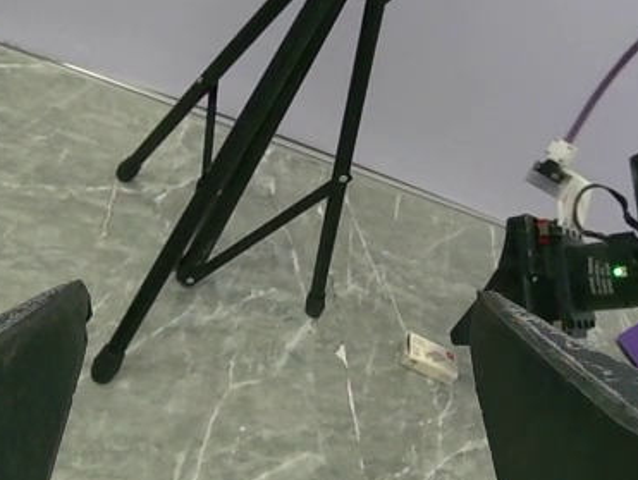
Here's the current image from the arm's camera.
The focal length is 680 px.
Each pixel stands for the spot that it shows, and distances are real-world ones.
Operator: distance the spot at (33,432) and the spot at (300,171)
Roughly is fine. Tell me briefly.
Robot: 675 millimetres or so.
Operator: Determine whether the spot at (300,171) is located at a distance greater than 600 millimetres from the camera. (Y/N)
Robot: Y
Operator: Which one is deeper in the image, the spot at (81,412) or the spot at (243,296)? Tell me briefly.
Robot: I'd go with the spot at (243,296).
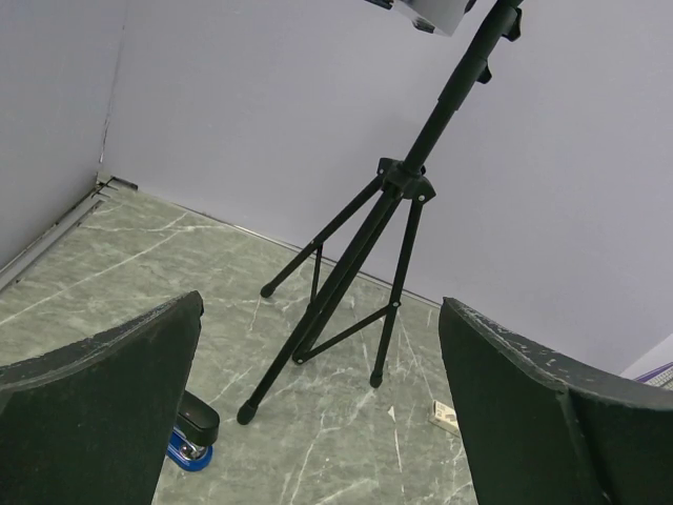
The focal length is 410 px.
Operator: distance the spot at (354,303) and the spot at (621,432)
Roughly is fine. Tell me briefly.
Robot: 695 millimetres or so.
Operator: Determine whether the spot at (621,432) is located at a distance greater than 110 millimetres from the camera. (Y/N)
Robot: N
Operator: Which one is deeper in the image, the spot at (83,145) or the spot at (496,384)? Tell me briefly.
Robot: I'd go with the spot at (83,145).
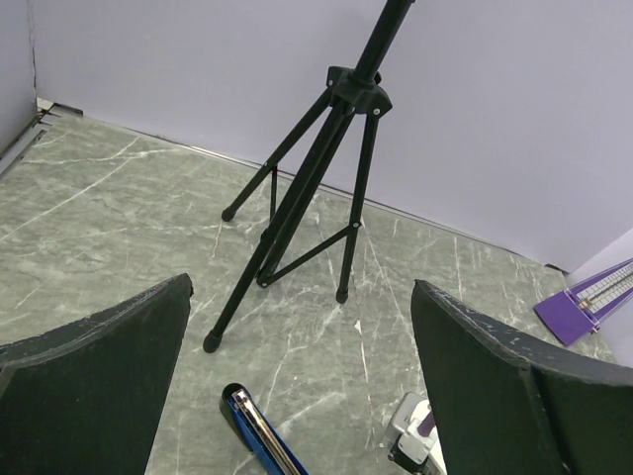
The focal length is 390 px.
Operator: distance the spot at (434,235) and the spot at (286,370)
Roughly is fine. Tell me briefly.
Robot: 484 millimetres or so.
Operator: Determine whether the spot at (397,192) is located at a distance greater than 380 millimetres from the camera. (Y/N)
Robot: Y
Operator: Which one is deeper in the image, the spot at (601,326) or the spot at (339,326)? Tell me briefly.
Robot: I'd go with the spot at (601,326).
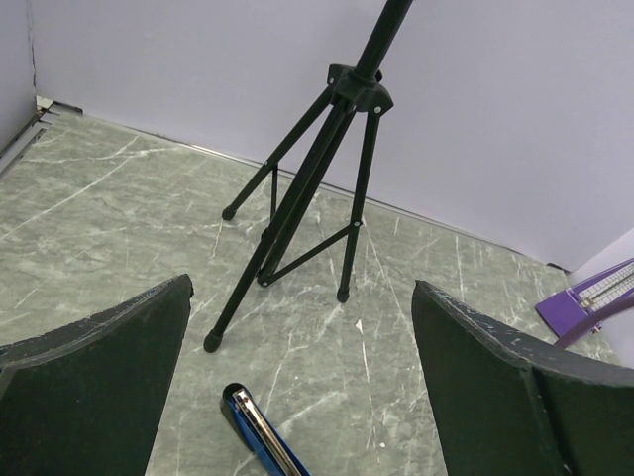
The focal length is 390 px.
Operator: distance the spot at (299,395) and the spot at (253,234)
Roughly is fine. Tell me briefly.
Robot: 254 millimetres or so.
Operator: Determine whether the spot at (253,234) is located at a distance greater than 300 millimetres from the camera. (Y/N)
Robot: Y
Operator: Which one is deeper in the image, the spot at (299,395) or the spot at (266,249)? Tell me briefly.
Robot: I'd go with the spot at (299,395).
